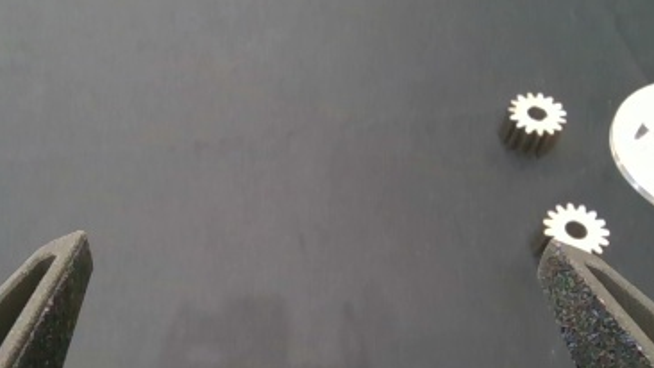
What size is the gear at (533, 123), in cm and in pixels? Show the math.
Physical size ≈ 4.2 cm
Edges: (523, 151), (543, 97)
Size in pixels = √((543 − 523)² + (151 − 97)²) = 58 px
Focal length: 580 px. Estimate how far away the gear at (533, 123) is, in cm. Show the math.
Distance = focal length × physical size / size in pixels = 580 × 4.2 / 58 = 42.0 cm
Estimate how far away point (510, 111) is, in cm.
42.9
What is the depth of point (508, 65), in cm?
48.3
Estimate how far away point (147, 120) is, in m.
0.46
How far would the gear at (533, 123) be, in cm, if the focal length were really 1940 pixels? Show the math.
Distance = focal length × physical size / size in pixels = 1940 × 4.2 / 58 = 140.5 cm
